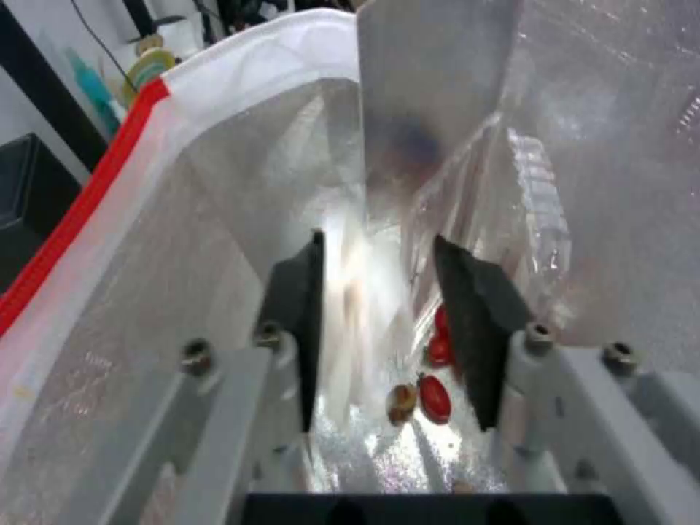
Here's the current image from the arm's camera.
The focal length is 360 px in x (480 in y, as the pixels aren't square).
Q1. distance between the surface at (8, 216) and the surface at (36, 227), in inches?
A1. approx. 1.1 inches

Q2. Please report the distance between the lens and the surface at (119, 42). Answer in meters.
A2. approx. 1.010 meters

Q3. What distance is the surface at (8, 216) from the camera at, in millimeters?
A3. approx. 438 millimeters

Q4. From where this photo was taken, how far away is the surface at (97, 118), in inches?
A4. approx. 29.9 inches

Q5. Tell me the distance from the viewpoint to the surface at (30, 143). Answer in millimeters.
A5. approx. 499 millimeters

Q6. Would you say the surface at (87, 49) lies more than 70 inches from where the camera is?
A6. nope

